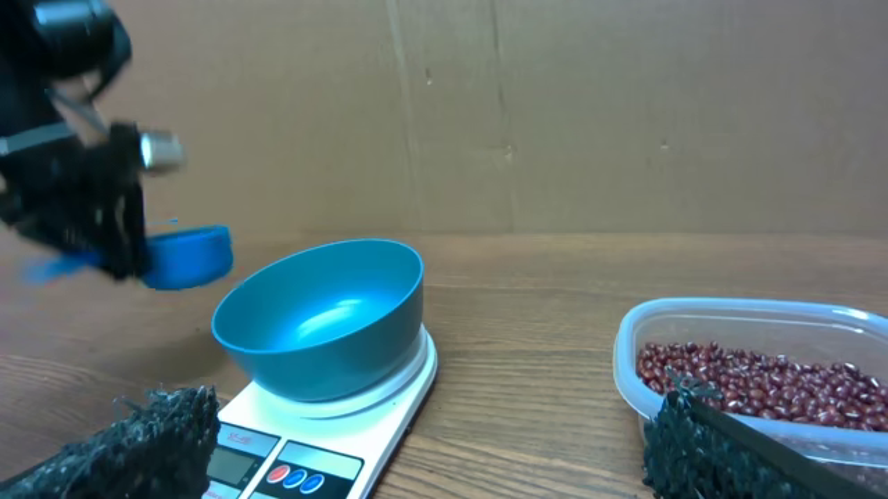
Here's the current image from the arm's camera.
<question>To aim the TCP right at the white scale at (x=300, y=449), is that up or down in the image?</question>
<answer>down</answer>
<question>how far the bright blue bowl at (x=315, y=325) from gripper fingers
In cm, please. Just the number.</question>
<answer>35</answer>
<question>how far sideways is the white scale from the tool tip
In cm, please. Just the number. Count right as positive.</question>
<answer>-10</answer>
